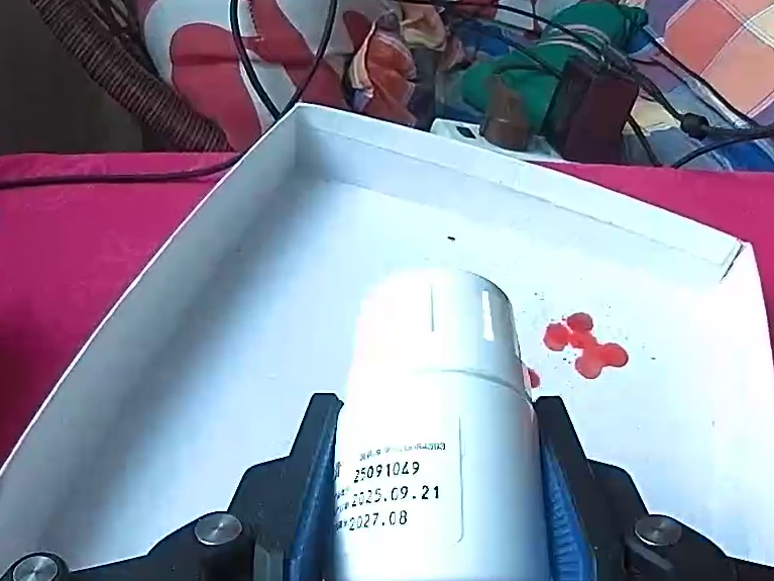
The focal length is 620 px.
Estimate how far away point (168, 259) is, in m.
0.233
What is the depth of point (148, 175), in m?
0.311
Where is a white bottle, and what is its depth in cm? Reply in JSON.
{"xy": [438, 473], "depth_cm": 8.4}
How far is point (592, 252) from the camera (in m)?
0.318
